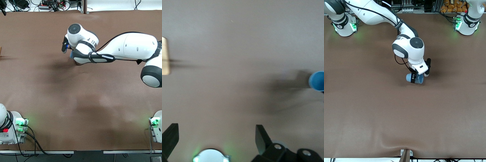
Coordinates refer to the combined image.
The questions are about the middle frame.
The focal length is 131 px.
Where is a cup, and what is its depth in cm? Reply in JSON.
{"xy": [320, 81], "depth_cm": 53.2}
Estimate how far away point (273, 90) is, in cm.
60.6
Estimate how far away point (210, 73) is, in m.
0.585
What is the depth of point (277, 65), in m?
0.575
